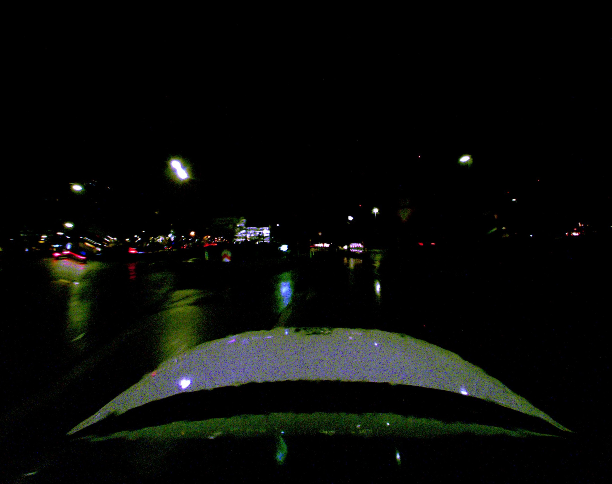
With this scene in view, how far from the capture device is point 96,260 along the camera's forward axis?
34.8m

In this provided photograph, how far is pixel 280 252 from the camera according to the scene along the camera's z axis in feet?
93.7

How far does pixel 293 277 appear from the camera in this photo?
985cm

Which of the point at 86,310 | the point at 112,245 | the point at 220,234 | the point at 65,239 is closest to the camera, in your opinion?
the point at 86,310

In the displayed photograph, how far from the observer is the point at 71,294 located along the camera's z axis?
23.9 feet

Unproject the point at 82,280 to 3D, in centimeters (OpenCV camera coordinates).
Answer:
(-3347, 579, 3373)

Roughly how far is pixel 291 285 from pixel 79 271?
4178 cm

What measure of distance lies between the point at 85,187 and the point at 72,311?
40.2 m

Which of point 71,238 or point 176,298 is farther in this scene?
point 71,238

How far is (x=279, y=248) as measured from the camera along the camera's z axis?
33.4m

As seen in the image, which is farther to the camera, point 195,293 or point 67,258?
point 67,258

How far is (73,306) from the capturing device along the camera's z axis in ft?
18.9

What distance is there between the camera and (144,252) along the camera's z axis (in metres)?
24.6

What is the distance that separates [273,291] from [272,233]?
27396mm

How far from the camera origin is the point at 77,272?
33.2 metres

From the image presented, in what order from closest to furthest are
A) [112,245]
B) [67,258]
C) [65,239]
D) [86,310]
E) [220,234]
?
[86,310] → [220,234] → [67,258] → [65,239] → [112,245]

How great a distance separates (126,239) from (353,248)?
36223 millimetres

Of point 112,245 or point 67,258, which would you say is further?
point 112,245

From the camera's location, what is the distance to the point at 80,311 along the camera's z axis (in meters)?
5.36

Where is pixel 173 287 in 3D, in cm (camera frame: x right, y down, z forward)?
(-488, 165, 819)

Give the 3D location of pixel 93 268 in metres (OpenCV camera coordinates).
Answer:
(-32.70, 4.17, 34.57)

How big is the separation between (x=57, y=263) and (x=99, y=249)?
570cm

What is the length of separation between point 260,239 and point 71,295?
26.5 meters
